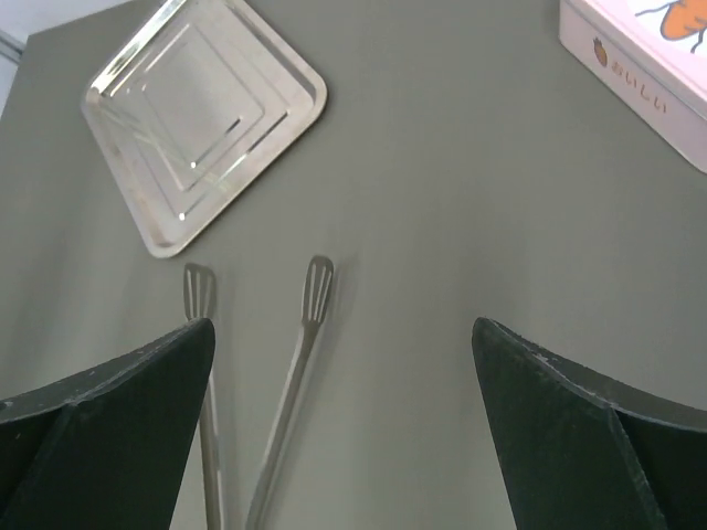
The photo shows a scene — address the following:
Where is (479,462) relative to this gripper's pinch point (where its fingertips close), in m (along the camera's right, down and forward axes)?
(0.091, 0.113, 0.146)

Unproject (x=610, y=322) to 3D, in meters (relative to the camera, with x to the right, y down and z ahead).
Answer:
(0.171, 0.036, 0.286)

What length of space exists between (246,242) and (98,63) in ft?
1.427

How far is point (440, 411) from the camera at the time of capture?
31.4 cm

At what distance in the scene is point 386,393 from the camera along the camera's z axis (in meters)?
0.333

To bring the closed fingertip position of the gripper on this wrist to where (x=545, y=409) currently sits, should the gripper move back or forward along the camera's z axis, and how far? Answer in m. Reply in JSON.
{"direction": "back", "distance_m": 0.053}

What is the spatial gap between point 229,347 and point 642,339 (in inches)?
12.92

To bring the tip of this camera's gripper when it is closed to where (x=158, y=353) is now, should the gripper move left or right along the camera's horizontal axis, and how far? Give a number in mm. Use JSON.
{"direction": "left", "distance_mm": 44}

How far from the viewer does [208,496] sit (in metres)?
0.369

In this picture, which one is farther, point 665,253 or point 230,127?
point 230,127

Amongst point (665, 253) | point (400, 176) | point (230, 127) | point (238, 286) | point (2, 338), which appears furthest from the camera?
point (2, 338)

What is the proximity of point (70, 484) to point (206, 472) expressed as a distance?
34.6 centimetres

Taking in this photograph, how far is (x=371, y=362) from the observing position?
1.129 feet

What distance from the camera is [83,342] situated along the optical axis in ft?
1.589

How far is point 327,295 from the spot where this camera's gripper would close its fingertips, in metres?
0.227

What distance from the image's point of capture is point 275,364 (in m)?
0.378

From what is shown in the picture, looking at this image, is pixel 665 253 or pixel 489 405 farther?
pixel 665 253

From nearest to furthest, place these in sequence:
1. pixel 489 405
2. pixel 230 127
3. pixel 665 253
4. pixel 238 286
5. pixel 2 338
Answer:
pixel 489 405 < pixel 665 253 < pixel 238 286 < pixel 230 127 < pixel 2 338

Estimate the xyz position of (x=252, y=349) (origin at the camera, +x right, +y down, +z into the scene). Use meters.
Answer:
(-0.091, 0.073, 0.392)

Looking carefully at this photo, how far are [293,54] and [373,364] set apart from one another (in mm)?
340

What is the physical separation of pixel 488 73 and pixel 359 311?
0.234 m

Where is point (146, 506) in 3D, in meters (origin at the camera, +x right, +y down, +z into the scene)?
(-0.048, 0.055, 0.099)

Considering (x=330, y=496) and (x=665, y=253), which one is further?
(x=330, y=496)

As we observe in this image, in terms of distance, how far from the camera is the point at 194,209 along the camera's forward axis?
470mm

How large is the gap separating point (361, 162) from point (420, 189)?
65mm

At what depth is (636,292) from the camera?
0.285m

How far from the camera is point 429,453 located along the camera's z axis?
30.9 centimetres
